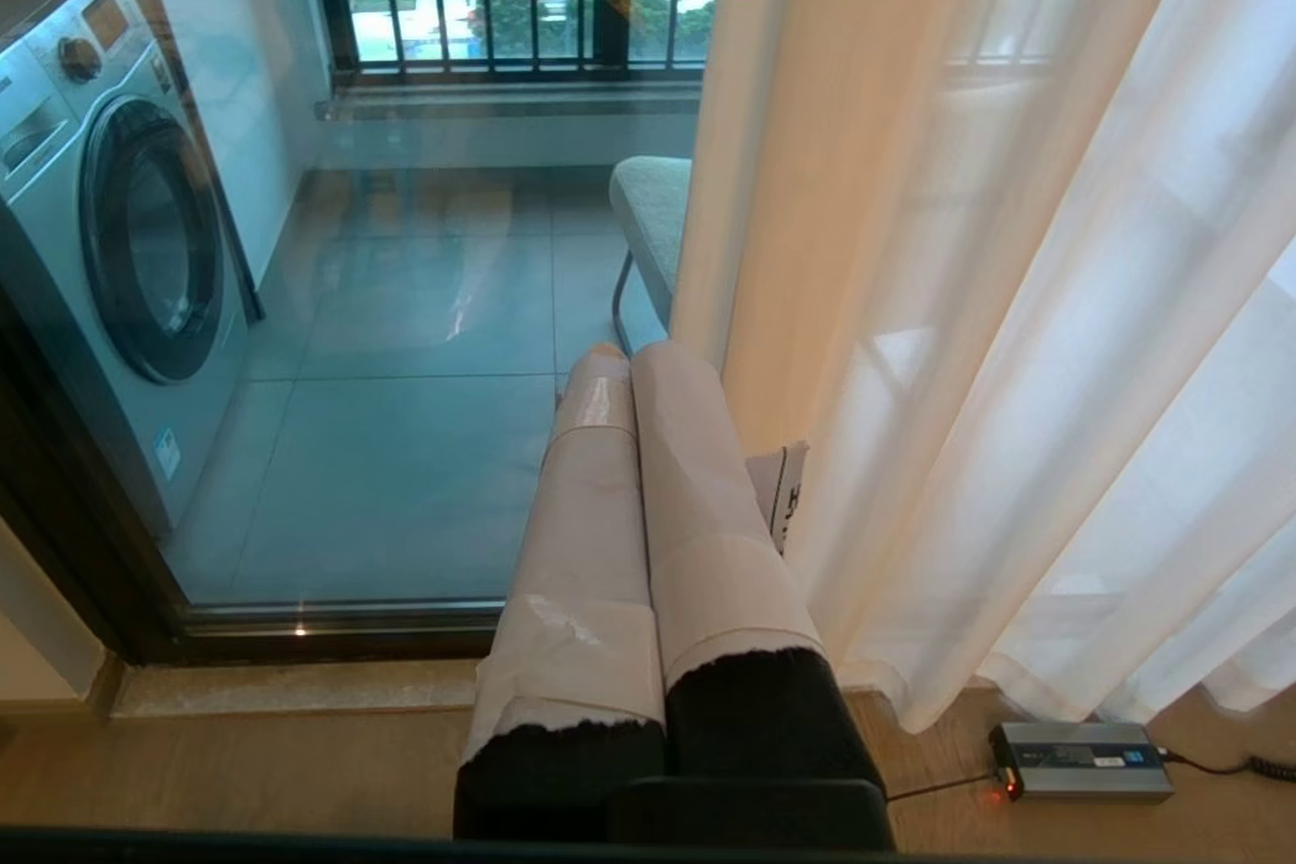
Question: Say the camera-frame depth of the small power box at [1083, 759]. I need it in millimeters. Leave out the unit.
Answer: 1185

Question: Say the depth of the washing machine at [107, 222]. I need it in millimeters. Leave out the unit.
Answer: 784

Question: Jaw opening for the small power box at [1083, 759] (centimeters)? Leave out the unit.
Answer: 10

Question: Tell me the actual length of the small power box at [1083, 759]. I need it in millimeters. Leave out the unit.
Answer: 240

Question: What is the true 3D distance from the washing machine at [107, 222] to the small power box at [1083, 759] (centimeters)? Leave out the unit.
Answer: 146

